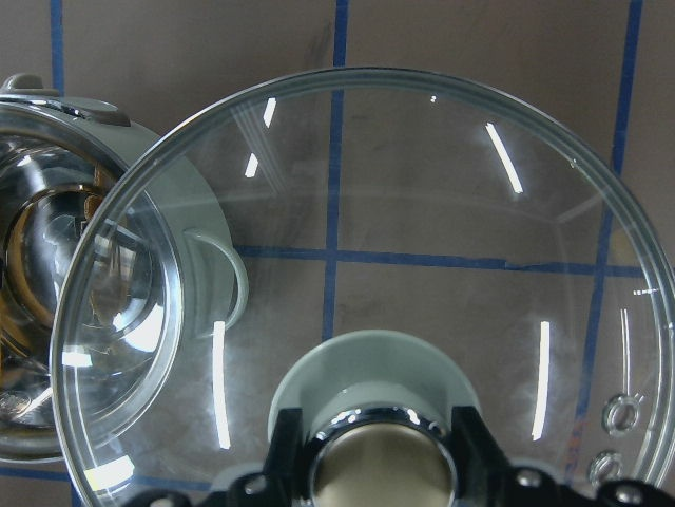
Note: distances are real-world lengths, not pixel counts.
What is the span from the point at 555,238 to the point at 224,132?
0.300m

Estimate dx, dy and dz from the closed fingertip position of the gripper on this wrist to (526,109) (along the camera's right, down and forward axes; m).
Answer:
(0.056, -0.112, 0.020)

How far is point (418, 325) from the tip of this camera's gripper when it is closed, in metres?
0.290

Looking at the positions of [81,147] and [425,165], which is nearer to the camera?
[81,147]

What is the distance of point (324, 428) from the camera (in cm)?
13.5

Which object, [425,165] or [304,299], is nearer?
[425,165]

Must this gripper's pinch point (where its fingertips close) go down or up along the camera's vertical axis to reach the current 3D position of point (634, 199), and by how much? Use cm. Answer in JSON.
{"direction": "up", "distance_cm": 7.9}

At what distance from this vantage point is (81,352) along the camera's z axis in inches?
8.25

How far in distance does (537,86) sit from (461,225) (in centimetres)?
13.2

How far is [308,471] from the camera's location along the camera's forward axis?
0.133m

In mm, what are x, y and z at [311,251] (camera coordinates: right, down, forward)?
(-29, 2, 441)

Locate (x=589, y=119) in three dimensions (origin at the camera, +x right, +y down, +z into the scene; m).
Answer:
(0.208, -0.110, 0.412)

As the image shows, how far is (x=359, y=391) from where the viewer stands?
14.4cm

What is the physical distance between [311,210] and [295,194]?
0.065ft

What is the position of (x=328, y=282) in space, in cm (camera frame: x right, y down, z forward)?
(-1.4, 3.0, 44.6)

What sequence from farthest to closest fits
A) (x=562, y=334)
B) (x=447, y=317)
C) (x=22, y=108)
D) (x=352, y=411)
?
(x=447, y=317) > (x=562, y=334) > (x=22, y=108) > (x=352, y=411)

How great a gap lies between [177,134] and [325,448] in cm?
12.9

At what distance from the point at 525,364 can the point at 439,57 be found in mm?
273

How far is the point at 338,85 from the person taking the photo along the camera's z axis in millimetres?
184

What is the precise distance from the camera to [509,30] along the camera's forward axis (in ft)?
1.324

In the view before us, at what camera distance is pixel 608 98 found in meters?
0.409

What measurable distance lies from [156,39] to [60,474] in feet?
1.430

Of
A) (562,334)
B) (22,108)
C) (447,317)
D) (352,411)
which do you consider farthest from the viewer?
(447,317)

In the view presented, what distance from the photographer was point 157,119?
43.0 centimetres

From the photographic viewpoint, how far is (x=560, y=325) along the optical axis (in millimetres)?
412

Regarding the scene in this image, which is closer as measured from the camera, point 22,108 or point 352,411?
point 352,411

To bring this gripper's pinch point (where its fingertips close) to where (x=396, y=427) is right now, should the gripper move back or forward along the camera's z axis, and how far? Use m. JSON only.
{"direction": "back", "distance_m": 0.028}
